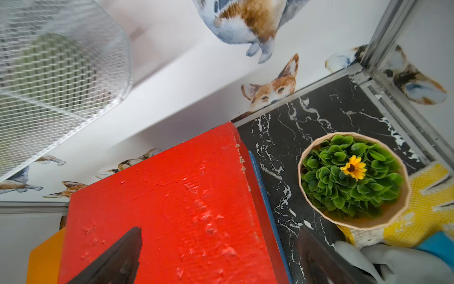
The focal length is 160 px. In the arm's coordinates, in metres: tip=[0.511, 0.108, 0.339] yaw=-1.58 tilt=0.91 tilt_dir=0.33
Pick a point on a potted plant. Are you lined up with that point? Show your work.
Potted plant: pixel (352, 174)
Where the gripper would land, going straight down: (253, 225)
Error right in the picture ≈ 0.128 m
Error up in the picture ≈ 0.061 m
Picture right, in the arm's axes = (cos(yaw), sin(yaw)) = (cos(-1.58), sin(-1.58)) = (-0.009, -1.000)
Picture up, in the arm's axes = (-sin(yaw), cos(yaw)) = (1.000, -0.009)
Move = error right · picture right + error up · picture up = 0.128 · (-0.009, -1.000) + 0.061 · (1.000, -0.009) = (0.060, -0.129) m
Goal = tip + move = (0.511, 0.108) + (0.060, -0.129) = (0.571, -0.021) m
Distance to move = √(0.060² + (-0.129)²) = 0.142 m
Lined up (within 0.02 m)? 0.142 ≥ 0.02, so no
